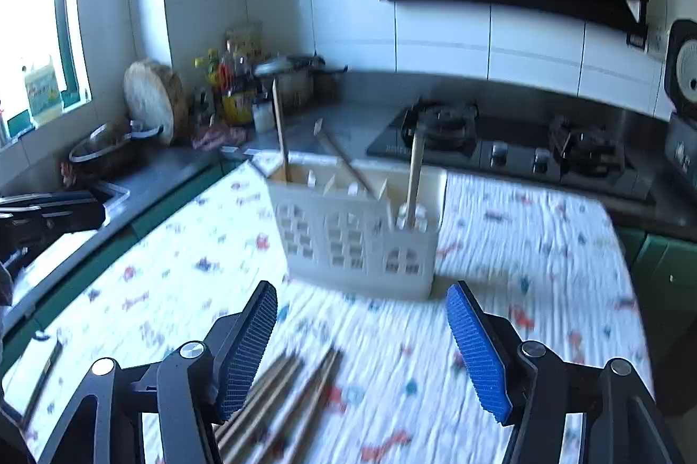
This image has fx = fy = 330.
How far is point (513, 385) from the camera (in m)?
0.07
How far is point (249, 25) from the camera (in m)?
1.15
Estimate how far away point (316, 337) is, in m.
0.34
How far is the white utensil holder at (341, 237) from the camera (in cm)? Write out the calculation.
True size ≈ 18.3 cm
Opposite edges: (275, 220), (438, 235)
Apparent size = √((438 − 275)² + (235 − 220)²) = 164 px
Distance = focal length × true size / apparent size = 330 × 18.3 / 164 = 36.8 cm
